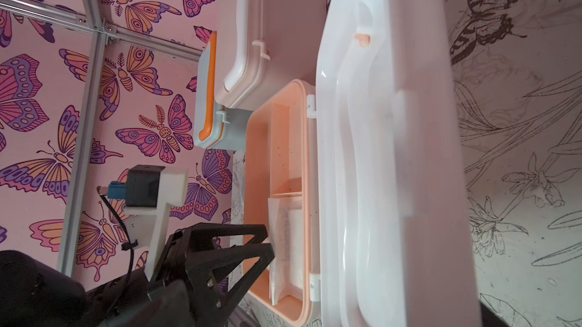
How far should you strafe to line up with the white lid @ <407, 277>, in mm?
21 mm right

